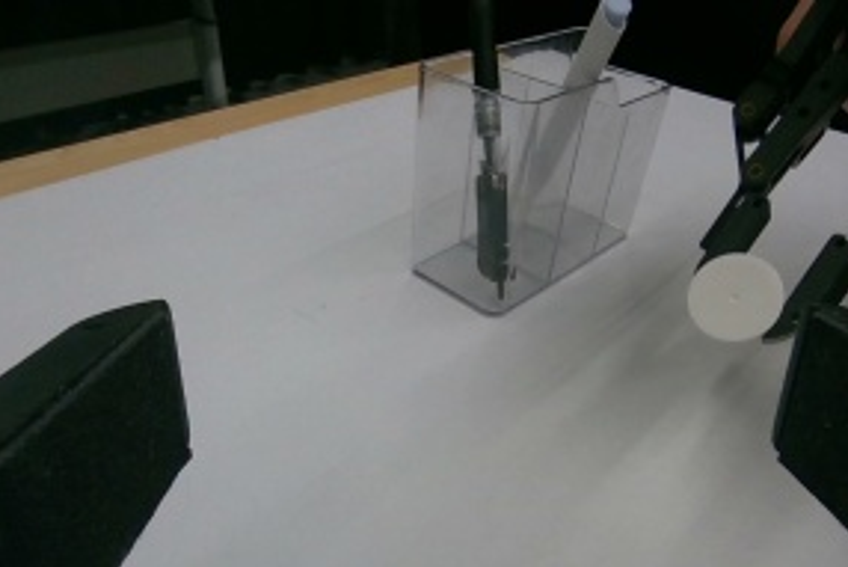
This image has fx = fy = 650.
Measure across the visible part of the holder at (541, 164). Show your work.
Actual size ≈ 13.3 cm
Opposite edges: (412, 207), (658, 119)
Size in the image = √((658 − 412)² + (207 − 119)²) = 261 px
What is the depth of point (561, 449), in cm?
24.4
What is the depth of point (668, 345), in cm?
29.8
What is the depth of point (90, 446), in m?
0.07
